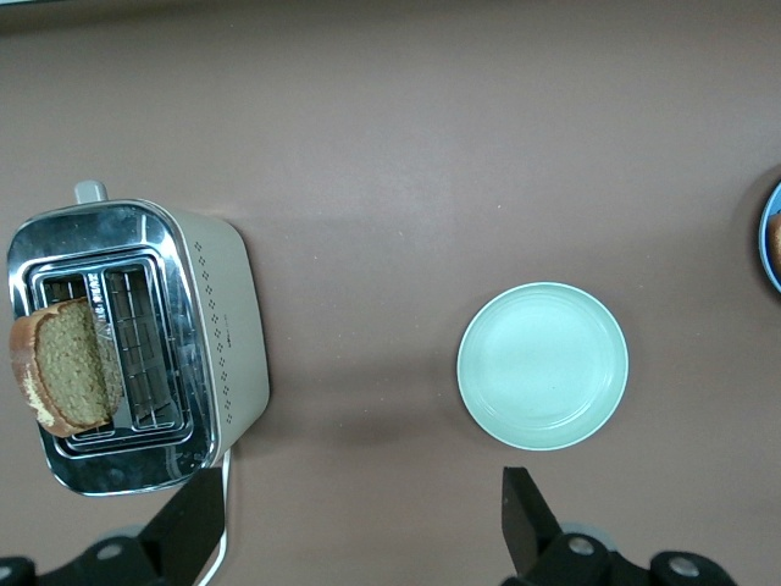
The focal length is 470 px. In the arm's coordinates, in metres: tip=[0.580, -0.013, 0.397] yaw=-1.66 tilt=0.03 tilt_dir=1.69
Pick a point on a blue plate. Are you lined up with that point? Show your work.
Blue plate: at (543, 357)
Where the gripper would land: (396, 317)
Error right in the image ≈ 0.175 m
Error up in the image ≈ -0.050 m
Image right, in the arm's axes = (cos(yaw), sin(yaw)) = (cos(-1.66), sin(-1.66)) = (-0.089, -0.996)
Image up, in the arm's axes = (-sin(yaw), cos(yaw)) = (0.996, -0.089)
Move = error right * image right + error up * image up = 0.175 * (-0.089, -0.996) + (-0.050) * (0.996, -0.089) = (-0.065, -0.170) m
Goal = tip + move = (0.580, -0.013) + (-0.065, -0.170) = (0.515, -0.183) m
Length of the move = sqrt((-0.065)^2 + (-0.170)^2) = 0.182 m
Lined up (within 0.02 m)? 0.182 >= 0.02, so no
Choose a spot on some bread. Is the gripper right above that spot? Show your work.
Bread: at (55, 347)
Where the gripper would land: (396, 317)
Error right in the image ≈ -0.256 m
Error up in the image ≈ 0.009 m, ignoring height (the point only appears below the landing spot because of the viewpoint)
Image right, in the arm's axes = (cos(yaw), sin(yaw)) = (cos(-1.66), sin(-1.66)) = (-0.089, -0.996)
Image up, in the arm's axes = (-sin(yaw), cos(yaw)) = (0.996, -0.089)
Move = error right * image right + error up * image up = -0.256 * (-0.089, -0.996) + 0.009 * (0.996, -0.089) = (0.032, 0.254) m
Goal = tip + move = (0.580, -0.013) + (0.032, 0.254) = (0.612, 0.241) m
Length of the move = sqrt(0.032^2 + 0.254^2) = 0.256 m
Lined up (within 0.02 m)? 0.256 >= 0.02, so no
